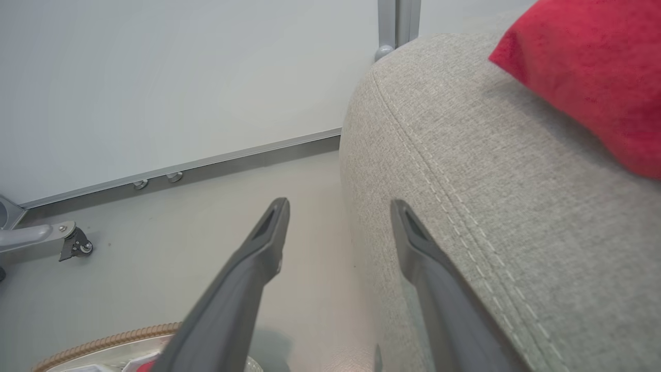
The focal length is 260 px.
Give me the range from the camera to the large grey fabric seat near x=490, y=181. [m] 0.114
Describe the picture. Two dark gripper fingers point toward a grey fabric seat with a red cloth item on top, beside a pale floor, a white board with a wheeled base, and a rope-rimmed container at the bottom edge.
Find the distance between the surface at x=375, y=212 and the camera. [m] 0.171
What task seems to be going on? Possibly tidying red cloth items into a basket
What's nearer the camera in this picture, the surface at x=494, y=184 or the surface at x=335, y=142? surface at x=494, y=184
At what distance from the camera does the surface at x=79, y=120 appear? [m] 0.475
